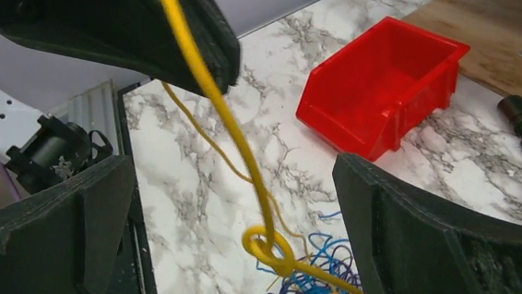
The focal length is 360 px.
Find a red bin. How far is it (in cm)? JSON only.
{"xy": [376, 89], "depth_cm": 50.7}
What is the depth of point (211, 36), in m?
0.103
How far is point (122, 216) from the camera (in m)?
0.135
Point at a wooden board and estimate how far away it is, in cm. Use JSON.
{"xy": [489, 13], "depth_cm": 52.8}
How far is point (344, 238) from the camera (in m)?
0.378
